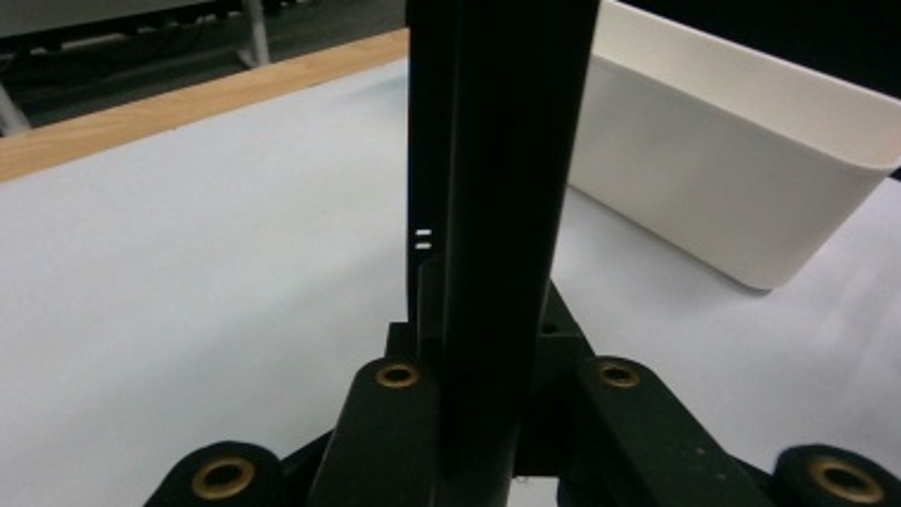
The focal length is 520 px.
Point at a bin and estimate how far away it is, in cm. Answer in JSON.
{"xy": [757, 171], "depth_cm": 26.7}
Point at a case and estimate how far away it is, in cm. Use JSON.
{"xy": [496, 136], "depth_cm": 5.4}
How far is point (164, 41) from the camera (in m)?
1.921
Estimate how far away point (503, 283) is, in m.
0.063
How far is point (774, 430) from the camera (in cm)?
24.4
